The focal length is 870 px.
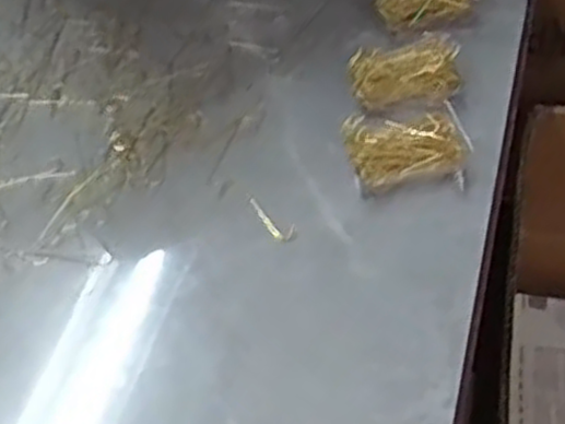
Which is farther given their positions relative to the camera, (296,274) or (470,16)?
(470,16)

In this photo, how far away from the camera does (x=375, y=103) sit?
1.947 feet

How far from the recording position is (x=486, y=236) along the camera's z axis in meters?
0.52

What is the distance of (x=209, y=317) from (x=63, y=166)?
161 mm

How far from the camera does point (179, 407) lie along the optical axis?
45.5 cm

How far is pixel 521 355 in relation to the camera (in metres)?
0.81

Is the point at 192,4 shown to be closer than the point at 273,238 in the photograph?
No

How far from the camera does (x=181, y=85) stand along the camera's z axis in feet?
2.06

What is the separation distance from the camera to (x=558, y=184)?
77.0cm

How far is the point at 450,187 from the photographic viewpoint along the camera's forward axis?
0.54 meters

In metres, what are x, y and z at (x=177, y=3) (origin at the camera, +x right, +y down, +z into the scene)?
(-0.081, -0.163, 0.690)

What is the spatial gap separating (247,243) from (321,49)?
0.20 meters

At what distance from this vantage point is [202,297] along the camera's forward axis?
500mm

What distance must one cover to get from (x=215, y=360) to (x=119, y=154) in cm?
17.2

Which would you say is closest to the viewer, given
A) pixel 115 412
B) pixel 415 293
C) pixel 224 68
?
pixel 115 412

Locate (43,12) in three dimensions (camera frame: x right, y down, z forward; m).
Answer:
(-0.185, -0.155, 0.691)

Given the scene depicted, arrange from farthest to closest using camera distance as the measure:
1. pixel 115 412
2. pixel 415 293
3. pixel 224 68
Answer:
pixel 224 68 > pixel 415 293 > pixel 115 412

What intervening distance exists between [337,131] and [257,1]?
175mm

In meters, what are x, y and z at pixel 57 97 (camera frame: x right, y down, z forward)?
(-0.159, -0.081, 0.629)

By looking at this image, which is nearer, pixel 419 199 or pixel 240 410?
pixel 240 410

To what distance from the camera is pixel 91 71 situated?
649mm

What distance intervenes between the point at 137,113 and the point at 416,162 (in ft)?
0.67

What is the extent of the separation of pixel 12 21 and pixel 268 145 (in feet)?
0.81
